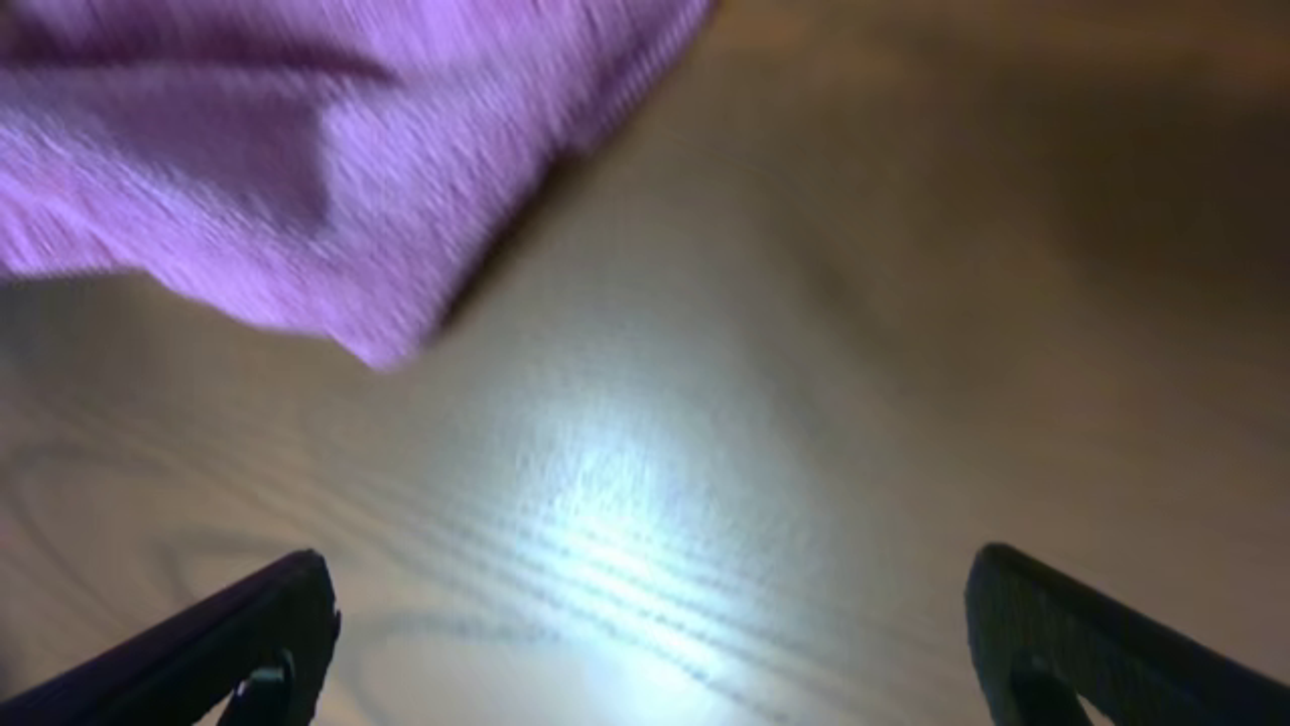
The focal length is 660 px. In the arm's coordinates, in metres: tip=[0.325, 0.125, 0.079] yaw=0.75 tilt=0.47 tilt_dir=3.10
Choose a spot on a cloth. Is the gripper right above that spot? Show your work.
Cloth: pixel (285, 152)
Spot straight below the gripper: (750, 458)
Gap right in the picture ~ -0.143 m
Gap up in the picture ~ 0.089 m
Picture right, in the arm's axes = (cos(yaw), sin(yaw)) = (cos(0.75), sin(0.75)) = (0.732, 0.682)
Picture up, in the arm's axes = (-sin(yaw), cos(yaw)) = (-0.682, 0.732)
Move = gap right * picture right + gap up * picture up = -0.143 * (0.732, 0.682) + 0.089 * (-0.682, 0.732) = (-0.165, -0.032) m
New position = tip + move = (0.325, 0.125) + (-0.165, -0.032) = (0.160, 0.093) m
Distance to move = sqrt((-0.165)**2 + (-0.032)**2) = 0.168 m
Lined up (within 0.02 m)? 0.168 >= 0.02, so no
